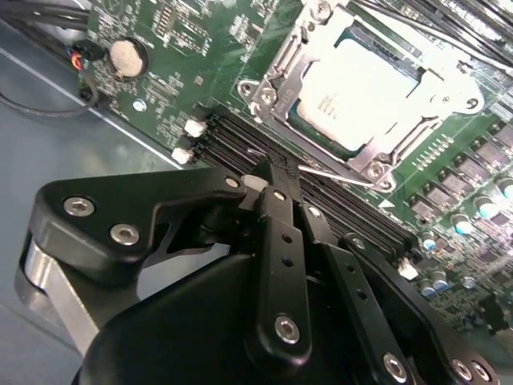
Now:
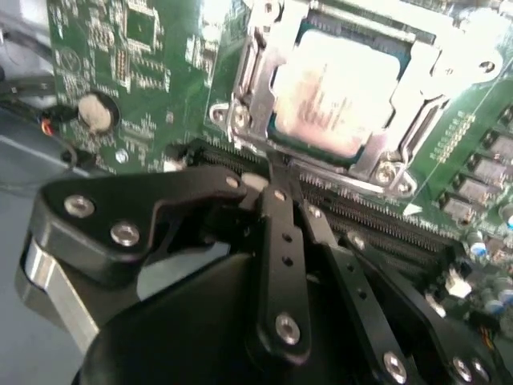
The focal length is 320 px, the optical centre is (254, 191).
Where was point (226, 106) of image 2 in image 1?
[256, 83]
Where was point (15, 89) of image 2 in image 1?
[39, 13]
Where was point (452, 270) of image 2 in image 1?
[405, 258]
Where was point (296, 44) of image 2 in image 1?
[334, 47]
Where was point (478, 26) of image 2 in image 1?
[474, 71]
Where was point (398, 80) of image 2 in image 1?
[406, 98]
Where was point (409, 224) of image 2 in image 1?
[381, 215]
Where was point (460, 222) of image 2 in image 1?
[420, 221]
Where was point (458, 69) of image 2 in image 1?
[452, 99]
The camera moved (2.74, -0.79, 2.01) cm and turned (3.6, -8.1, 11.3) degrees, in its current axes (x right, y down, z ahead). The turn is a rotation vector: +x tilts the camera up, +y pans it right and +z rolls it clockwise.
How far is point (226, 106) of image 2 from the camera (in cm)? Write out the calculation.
Same point in image 1: (256, 83)
Lens distortion: small
Corrected for the turn = (256, 83) rotated by (-3.6, 8.1, -11.3) degrees = (282, 102)
Disparity in x = 282 - 226 = 56 px
Pixels from centre = 282 - 254 = 28 px
Depth = (focal length * move right - pixels from centre * move ahead) / disparity = (320 * 2.74 - 28 * 2.01) / 56 = (876.8 - 56.28) / 56 = 820.52 / 56 = 14.7 cm
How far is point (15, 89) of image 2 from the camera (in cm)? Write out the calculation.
Same point in image 1: (39, 13)
Lens distortion: small
Corrected for the turn = (39, 13) rotated by (-3.6, 8.1, -11.3) degrees = (79, 88)
Disparity in x = 79 - 15 = 64 px
Pixels from centre = 79 - 254 = -175 px
Depth = (focal length * move right - pixels from centre * move ahead) / disparity = (320 * 2.74 - (-175) * 2.01) / 64 = (876.8 - (-351.75)) / 64 = 1228.55 / 64 = 19.2 cm
